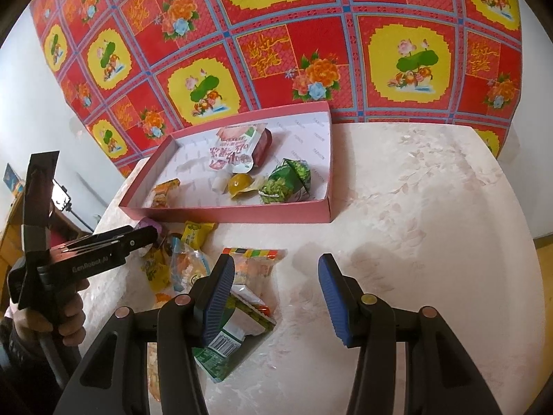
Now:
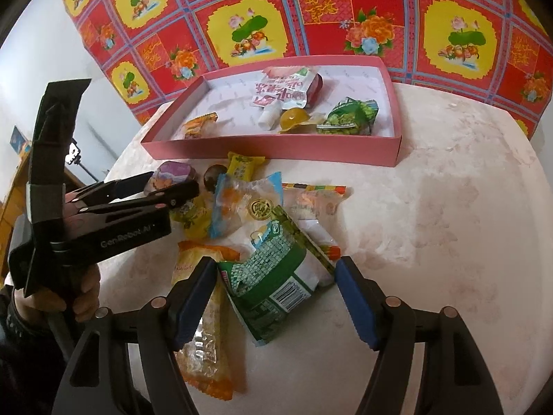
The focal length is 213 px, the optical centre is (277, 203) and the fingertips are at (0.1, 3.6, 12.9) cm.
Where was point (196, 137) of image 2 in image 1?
[161, 204]
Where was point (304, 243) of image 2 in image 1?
[235, 303]
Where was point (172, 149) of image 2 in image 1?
[144, 214]
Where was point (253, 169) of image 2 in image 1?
[204, 234]
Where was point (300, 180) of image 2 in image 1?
[242, 244]
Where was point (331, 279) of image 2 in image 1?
[262, 329]
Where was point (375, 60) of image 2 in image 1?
[323, 105]
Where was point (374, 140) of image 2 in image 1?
[302, 205]
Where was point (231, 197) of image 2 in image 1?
[183, 260]
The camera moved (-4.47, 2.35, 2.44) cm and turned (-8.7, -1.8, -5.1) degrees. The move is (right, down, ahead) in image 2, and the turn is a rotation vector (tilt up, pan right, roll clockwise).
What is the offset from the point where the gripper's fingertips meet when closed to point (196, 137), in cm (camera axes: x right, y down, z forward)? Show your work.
Same point in image 1: (161, 204)
Lens distortion: too large to triangulate
Estimated depth ≈ 20.4 cm
Right of the camera ≈ -8.5 cm
Down from the camera ≈ -6.9 cm
Offset = (right, down, depth) − fingertips = (-8.5, -6.9, 20.4) − (0.1, 3.6, 12.9) = (-8.6, -10.5, 7.5) cm
Between the fingers? no
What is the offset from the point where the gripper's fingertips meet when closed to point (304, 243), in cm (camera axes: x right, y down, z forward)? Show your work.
Same point in image 1: (235, 303)
Lens distortion: too large to triangulate
Estimated depth ≈ 11.5 cm
Right of the camera = (x − centre x) × depth ÷ focal length = (304 − 277) × 11.5 ÷ 213 = 1.5 cm
Down from the camera = (y − centre y) × depth ÷ focal length = (243 − 203) × 11.5 ÷ 213 = 2.2 cm
Offset = (right, down, depth) − fingertips = (1.5, 2.2, 11.5) − (0.1, 3.6, 12.9) = (1.4, -1.4, -1.4) cm
Between the fingers? maybe
